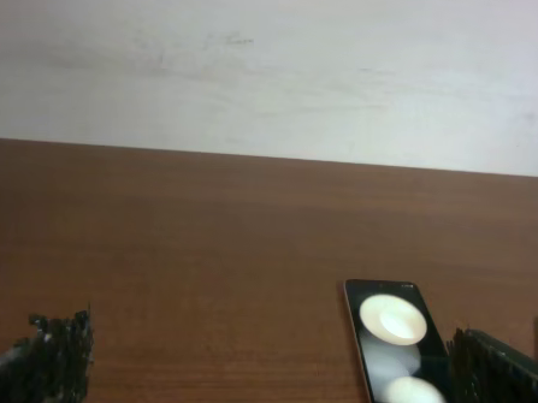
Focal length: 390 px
If the end effector wanted to touch the small black rectangular phone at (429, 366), how should it shift along each of its own axes? Round it.
12 centimeters right, 17 centimeters down, 15 centimeters forward
